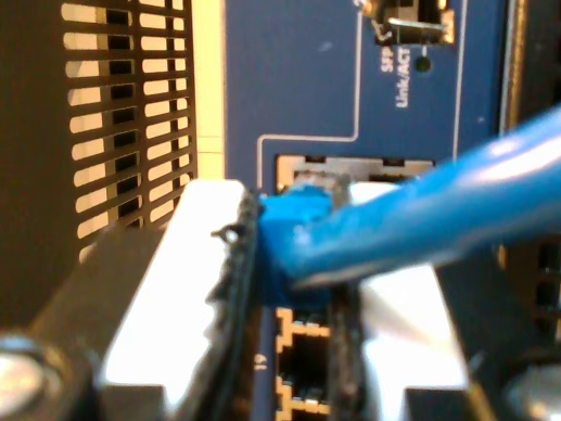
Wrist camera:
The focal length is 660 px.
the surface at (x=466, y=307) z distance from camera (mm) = 76
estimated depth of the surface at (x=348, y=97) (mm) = 106
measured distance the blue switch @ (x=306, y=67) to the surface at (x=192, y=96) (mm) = 426
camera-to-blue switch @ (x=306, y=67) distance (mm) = 106
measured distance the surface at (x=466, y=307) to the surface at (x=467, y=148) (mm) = 35
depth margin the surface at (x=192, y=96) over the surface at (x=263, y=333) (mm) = 404
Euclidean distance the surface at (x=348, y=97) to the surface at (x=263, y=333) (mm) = 44
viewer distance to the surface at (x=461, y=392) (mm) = 63
